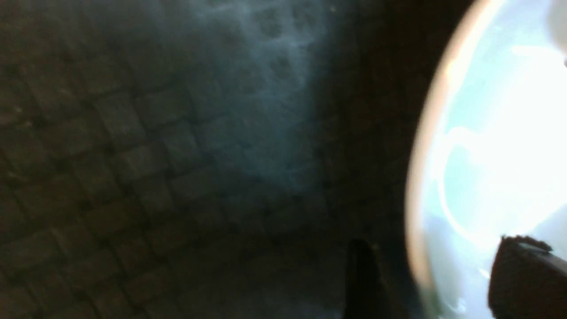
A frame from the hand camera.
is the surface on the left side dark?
Yes, it's dark
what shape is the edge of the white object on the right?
Curved, like part of a circle
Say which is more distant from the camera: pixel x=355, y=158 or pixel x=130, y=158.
pixel x=355, y=158
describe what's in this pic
A blurry close-up of a shiny white rounded object, maybe a dish, at the right edge over a dark surface with a woven or grid-like pattern, with dark gripper tips at the bottom.
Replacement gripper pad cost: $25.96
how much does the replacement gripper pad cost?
The replacement gripper pad costs $25.96.
